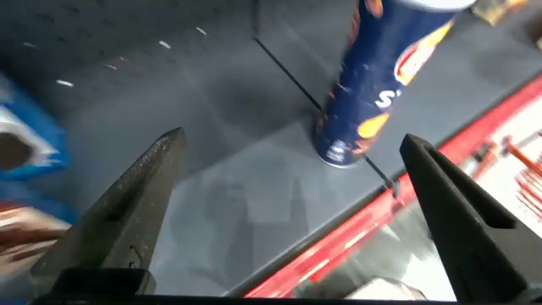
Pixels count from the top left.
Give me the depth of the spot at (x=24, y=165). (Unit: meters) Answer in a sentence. The spot at (x=24, y=165) has a depth from the camera of 0.26 m.
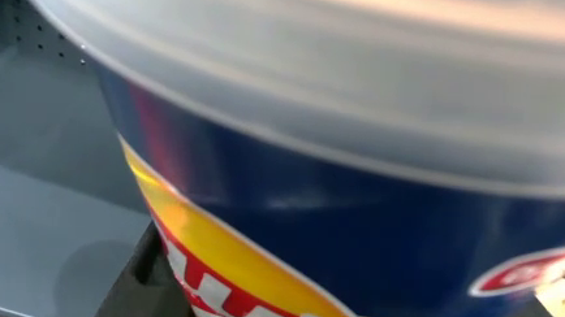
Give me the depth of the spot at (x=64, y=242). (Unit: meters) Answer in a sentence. The spot at (x=64, y=242) has a depth from the camera of 0.33 m.
